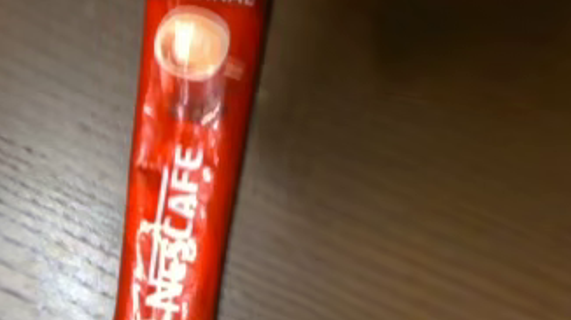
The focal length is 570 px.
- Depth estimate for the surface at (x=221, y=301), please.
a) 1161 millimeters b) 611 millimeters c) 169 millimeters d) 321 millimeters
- c
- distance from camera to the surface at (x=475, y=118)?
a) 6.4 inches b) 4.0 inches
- a
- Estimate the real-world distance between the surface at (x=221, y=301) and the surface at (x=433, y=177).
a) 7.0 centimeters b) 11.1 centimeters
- a
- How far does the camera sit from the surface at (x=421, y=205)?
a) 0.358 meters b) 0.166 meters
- b
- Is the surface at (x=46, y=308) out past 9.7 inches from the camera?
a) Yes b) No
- b
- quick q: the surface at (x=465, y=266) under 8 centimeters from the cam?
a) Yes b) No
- b
